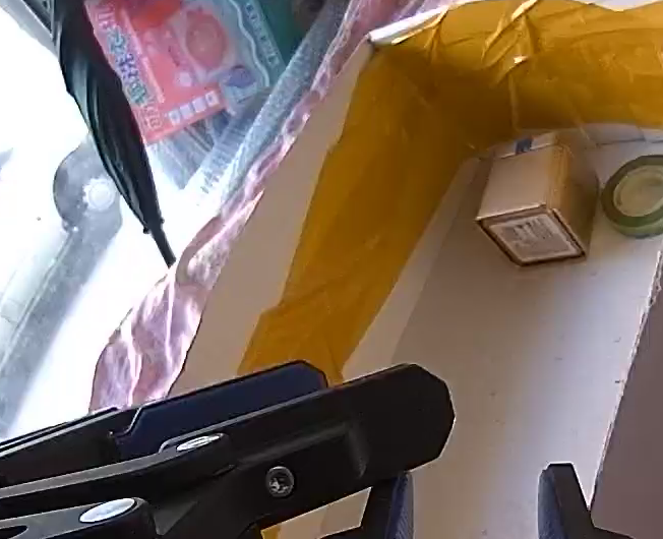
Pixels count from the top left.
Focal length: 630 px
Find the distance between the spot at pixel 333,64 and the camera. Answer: 68 centimetres
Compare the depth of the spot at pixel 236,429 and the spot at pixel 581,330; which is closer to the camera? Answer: the spot at pixel 236,429
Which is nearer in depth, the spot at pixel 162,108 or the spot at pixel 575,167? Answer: the spot at pixel 575,167
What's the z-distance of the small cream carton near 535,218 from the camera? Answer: 29 centimetres
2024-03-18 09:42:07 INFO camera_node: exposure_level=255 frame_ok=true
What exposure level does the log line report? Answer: The log line reports an exposure level of 255.
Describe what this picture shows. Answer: A black gripper reaches over an open white box edged with shiny yellow-brown tape, which holds a small carton and a green roll of tape, with plastic wrapping and a dark, narrow, folded item off to the left.
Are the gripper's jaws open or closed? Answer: The gripper's jaws are open.
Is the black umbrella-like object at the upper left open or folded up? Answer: It is folded up.
